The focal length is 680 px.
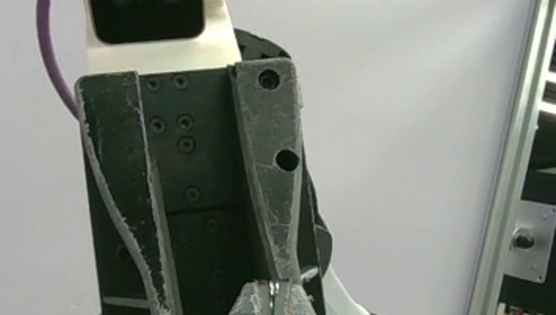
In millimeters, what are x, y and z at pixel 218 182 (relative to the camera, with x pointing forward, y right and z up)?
(242, -21, -9)

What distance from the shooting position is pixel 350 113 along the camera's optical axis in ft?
2.82

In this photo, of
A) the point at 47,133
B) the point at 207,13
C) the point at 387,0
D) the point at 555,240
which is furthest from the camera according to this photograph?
the point at 555,240

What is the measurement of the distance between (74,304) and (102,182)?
24.98 inches

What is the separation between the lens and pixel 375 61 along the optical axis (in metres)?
0.87

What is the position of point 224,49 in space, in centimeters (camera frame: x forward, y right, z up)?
(27.0, -2.1, 4.2)

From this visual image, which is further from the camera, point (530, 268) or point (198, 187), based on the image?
point (530, 268)

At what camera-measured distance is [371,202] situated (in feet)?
2.79

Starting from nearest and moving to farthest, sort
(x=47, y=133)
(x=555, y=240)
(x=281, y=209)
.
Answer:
(x=281, y=209)
(x=47, y=133)
(x=555, y=240)

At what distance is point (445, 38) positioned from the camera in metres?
0.88

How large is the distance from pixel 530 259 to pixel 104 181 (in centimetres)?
87.5

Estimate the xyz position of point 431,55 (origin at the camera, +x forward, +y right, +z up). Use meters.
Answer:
(0.876, 0.196, 0.128)

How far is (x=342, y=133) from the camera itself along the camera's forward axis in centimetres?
85.5

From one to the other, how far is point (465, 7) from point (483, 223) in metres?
0.28

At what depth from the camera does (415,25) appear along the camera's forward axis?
87.8 centimetres

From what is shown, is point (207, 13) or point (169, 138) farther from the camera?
point (207, 13)

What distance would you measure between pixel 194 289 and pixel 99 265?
0.110 ft

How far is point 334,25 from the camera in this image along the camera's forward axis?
869 mm

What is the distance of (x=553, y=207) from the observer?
97.2cm

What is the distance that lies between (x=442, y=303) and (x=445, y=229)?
9.3cm

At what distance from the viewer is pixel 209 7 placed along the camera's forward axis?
10.61 inches

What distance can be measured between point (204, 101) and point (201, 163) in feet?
0.07

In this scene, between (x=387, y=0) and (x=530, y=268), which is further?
(x=530, y=268)
